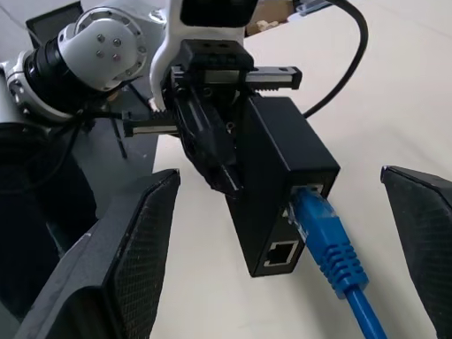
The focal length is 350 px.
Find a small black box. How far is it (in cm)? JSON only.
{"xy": [282, 156], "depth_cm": 11.7}
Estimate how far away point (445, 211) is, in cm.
7.2
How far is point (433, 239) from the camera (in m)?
0.08
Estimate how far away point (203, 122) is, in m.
0.16
